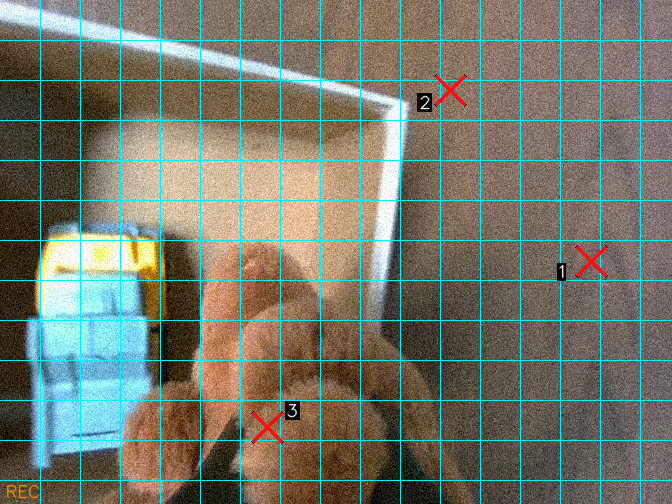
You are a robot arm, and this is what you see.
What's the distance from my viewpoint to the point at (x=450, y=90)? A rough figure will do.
324 millimeters
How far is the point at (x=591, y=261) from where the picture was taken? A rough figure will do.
377 millimeters
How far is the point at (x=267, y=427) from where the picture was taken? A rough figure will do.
64 millimeters
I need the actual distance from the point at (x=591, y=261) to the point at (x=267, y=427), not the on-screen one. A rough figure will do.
380 millimeters
